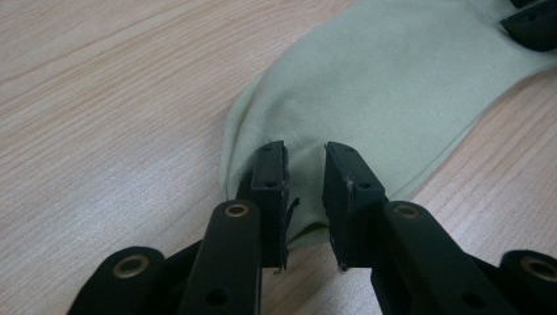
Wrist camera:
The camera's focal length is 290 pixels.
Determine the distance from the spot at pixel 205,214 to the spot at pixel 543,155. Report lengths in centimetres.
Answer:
14.6
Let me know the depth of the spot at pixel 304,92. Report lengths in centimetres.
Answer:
10.4
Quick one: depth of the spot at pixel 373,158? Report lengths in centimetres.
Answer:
10.1
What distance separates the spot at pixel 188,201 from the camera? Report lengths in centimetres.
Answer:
11.1
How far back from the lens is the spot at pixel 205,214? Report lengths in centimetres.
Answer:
11.0
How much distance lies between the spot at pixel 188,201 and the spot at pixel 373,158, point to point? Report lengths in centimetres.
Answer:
7.2
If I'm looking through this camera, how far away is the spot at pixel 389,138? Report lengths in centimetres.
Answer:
10.3
